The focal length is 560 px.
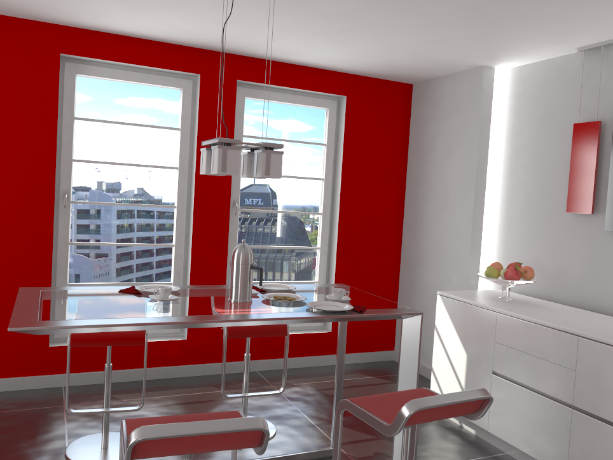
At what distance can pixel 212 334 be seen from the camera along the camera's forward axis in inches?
182

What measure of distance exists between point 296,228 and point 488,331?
1991 mm

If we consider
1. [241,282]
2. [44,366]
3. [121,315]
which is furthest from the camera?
[44,366]

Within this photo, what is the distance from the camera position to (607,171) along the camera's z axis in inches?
142

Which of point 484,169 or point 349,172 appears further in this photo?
point 349,172

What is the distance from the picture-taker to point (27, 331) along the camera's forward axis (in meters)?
1.94

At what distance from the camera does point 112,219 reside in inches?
171

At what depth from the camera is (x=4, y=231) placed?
3.94 metres

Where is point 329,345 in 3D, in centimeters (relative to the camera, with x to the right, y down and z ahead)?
(20, 103, 508)

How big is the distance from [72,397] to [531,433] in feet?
9.91

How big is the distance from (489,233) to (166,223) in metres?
2.60

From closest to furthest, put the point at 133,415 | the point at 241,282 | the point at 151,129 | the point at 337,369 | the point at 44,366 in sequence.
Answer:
the point at 241,282 < the point at 337,369 < the point at 133,415 < the point at 44,366 < the point at 151,129

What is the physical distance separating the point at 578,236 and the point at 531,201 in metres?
0.48

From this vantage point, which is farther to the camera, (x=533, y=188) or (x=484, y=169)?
(x=484, y=169)

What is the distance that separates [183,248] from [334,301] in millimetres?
2230

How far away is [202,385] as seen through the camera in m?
4.35

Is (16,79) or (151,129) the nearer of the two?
(16,79)

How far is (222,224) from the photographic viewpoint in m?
4.58

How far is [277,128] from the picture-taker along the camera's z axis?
484 centimetres

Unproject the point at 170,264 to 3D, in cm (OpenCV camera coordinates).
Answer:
(-109, 28, 456)

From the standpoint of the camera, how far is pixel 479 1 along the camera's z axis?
301 cm

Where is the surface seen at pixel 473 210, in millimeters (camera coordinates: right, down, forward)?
(1315, -155, 4427)

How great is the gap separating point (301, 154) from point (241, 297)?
101 inches
